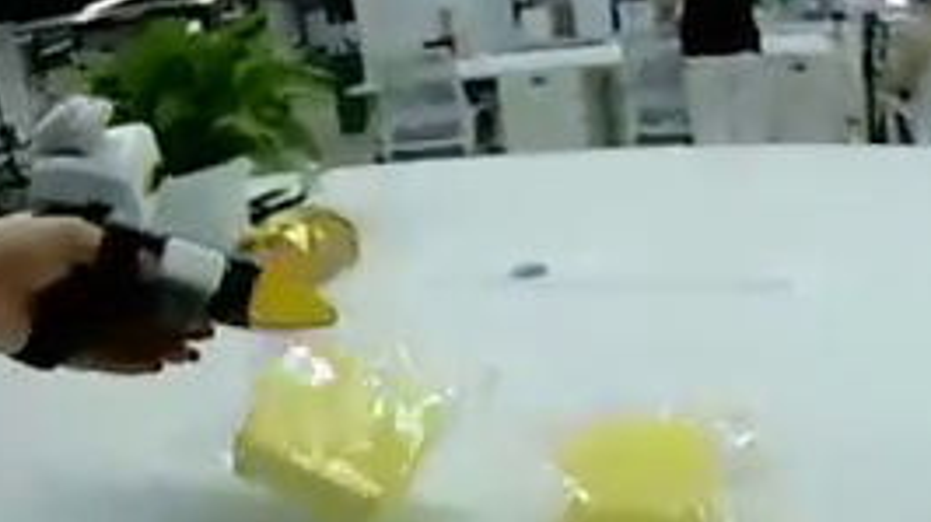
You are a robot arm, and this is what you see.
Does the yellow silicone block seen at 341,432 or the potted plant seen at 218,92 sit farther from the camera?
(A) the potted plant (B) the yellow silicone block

(A) the potted plant

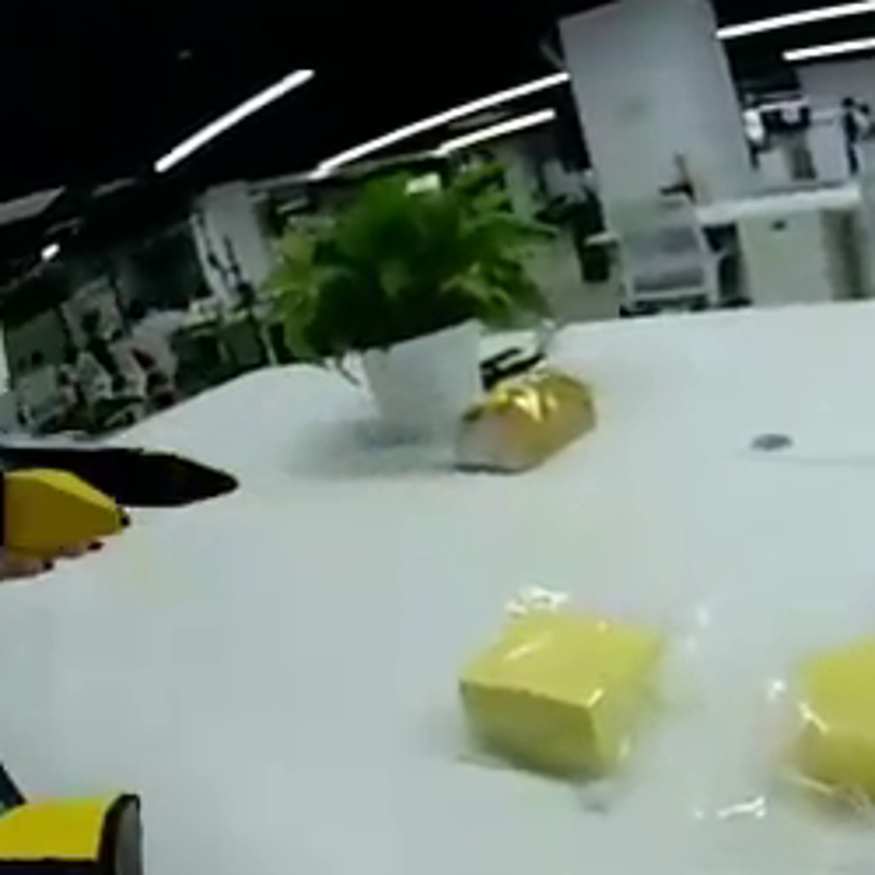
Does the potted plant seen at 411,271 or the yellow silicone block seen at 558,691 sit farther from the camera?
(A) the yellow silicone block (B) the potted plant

(B) the potted plant

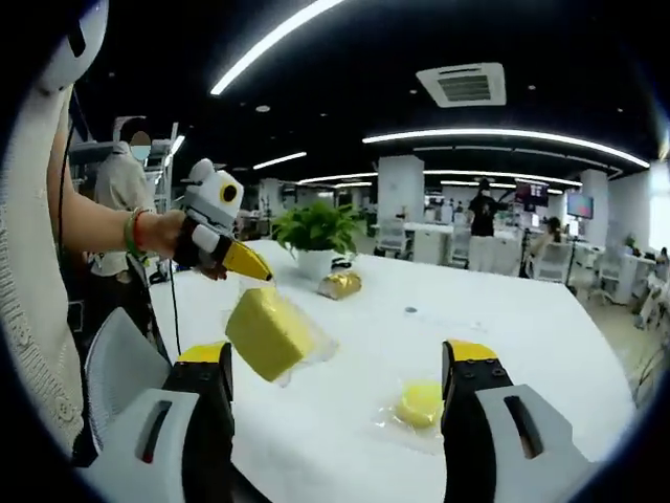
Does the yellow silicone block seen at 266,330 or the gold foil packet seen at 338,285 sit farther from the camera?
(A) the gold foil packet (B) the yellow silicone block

(A) the gold foil packet

